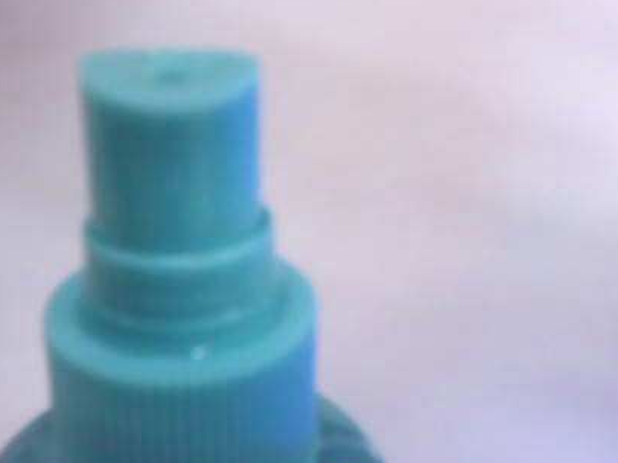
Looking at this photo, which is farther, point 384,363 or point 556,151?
point 556,151

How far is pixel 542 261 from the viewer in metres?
0.25

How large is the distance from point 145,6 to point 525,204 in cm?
17.3

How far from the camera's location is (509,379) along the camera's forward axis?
0.723ft

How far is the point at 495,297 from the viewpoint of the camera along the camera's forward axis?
0.24m

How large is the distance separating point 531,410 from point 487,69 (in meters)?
0.16

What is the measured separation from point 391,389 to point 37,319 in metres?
0.11

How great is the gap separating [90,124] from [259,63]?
0.08 metres

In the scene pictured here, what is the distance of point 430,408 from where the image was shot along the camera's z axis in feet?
0.69

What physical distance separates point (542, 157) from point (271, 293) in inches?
5.29

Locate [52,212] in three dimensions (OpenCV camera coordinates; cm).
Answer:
(-8.3, -0.6, 22.0)

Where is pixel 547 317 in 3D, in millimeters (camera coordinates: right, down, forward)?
(80, 29, 237)

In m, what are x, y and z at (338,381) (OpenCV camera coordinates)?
(0.009, 0.045, 0.208)

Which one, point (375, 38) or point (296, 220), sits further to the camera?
point (375, 38)

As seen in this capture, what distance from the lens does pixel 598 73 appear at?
0.32m

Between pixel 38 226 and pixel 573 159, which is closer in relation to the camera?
pixel 38 226

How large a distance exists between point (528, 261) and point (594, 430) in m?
0.06

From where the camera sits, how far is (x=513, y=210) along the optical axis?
263 mm

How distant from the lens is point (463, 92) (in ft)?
0.97

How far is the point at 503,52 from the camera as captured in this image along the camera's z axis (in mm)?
319

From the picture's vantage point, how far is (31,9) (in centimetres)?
27.0
